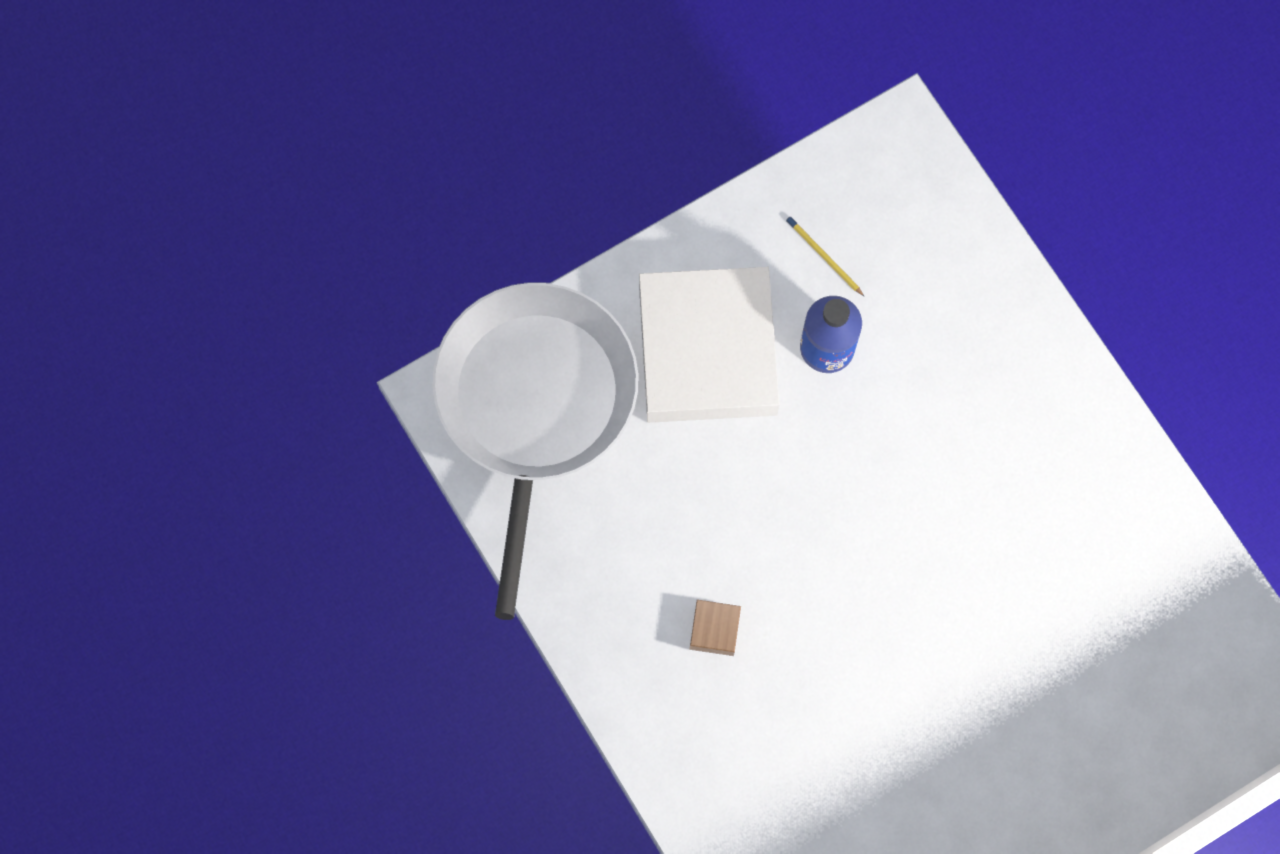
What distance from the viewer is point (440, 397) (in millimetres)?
2848

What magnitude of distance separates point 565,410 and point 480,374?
110 millimetres

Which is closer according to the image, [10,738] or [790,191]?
[790,191]

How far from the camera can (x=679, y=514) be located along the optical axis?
2851mm

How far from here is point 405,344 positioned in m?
3.67

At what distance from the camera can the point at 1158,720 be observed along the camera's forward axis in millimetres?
2788

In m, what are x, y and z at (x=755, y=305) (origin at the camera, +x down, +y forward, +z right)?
(-0.143, 2.870, 0.136)

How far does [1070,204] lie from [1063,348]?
0.88 metres

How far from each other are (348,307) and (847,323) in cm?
112.3

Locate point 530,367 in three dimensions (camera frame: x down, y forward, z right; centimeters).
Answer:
(-7.0, 289.4, -13.0)

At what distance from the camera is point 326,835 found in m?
3.47

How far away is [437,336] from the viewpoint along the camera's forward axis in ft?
12.05

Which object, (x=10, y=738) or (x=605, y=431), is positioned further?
(x=10, y=738)

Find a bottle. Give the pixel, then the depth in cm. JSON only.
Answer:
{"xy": [830, 334], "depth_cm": 279.5}

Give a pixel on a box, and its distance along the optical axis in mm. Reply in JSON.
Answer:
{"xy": [708, 344], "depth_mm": 2857}

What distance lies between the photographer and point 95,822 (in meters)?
3.48

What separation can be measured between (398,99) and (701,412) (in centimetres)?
113.9

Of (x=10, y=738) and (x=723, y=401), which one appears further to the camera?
(x=10, y=738)

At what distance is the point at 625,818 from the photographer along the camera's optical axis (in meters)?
3.48
